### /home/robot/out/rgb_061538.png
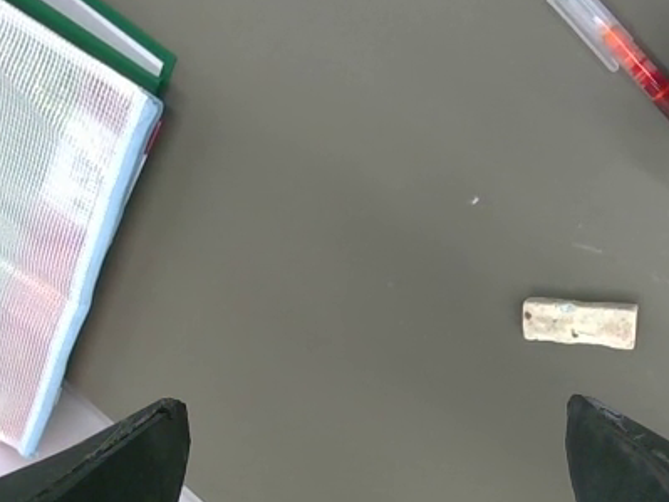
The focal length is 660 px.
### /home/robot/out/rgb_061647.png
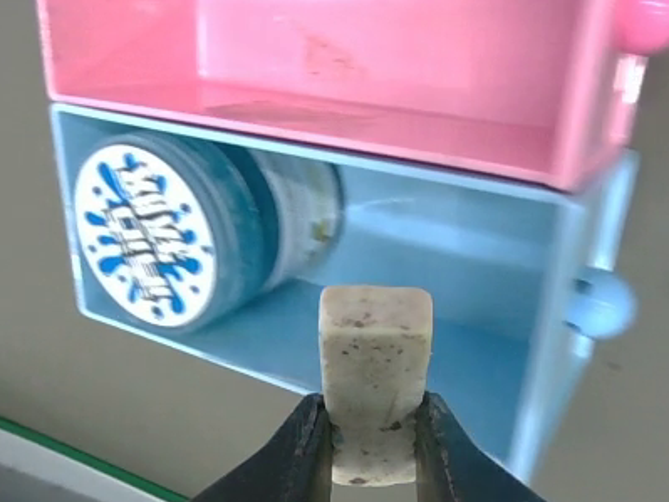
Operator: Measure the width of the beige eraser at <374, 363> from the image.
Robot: I'd estimate 1.9 centimetres.
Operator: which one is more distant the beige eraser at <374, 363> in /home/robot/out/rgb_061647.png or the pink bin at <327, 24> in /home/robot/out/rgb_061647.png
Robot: Looks like the pink bin.
